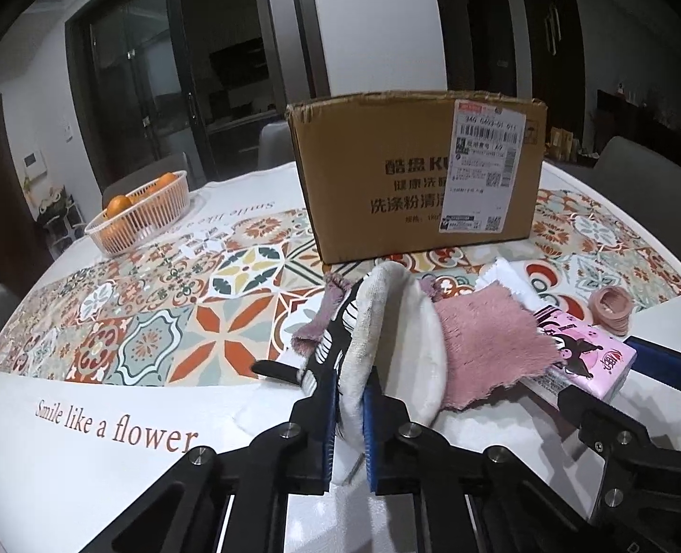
1. Depth reading at pixel (218, 359)? Use a full sentence.
Looking through the camera, pixel (218, 359) is about 206 millimeters away.
2. Report the depth value at pixel (185, 302). Use a full sentence.
Pixel (185, 302) is at a depth of 273 millimeters.
3. Check whether the distance from the camera to pixel (470, 266) is below 300 millimeters. Return a boolean.
true
4. Pixel (519, 112) is how far from the camera? Use a full sentence.
The estimated depth of pixel (519, 112) from the camera is 187 millimeters.
5. Distance from pixel (470, 266) to pixel (158, 245)? Use a full sentence.
A straight line from pixel (158, 245) to pixel (470, 266) would be 462 millimeters long.
6. Tell me the distance between pixel (411, 75) and pixel (316, 85). Use a full sentence.
In the real scene, pixel (411, 75) and pixel (316, 85) are separated by 462 millimeters, point to point.
7. Does the camera see pixel (158, 245) from a shorter distance than pixel (316, 85)? Return a boolean.
true
